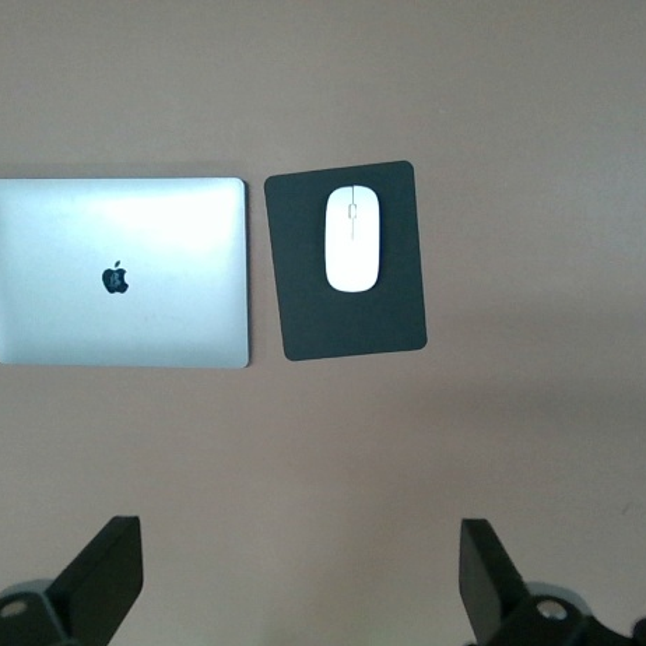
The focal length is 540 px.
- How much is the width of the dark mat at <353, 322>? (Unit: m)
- 0.164 m
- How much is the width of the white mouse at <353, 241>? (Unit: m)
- 0.059 m
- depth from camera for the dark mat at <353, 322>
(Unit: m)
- 0.620 m from the camera.
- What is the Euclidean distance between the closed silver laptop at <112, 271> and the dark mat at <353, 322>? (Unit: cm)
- My estimate is 27.9 cm.
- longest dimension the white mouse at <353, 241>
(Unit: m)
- Roughly 0.114 m.
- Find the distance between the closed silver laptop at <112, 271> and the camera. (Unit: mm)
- About 612 mm from the camera.
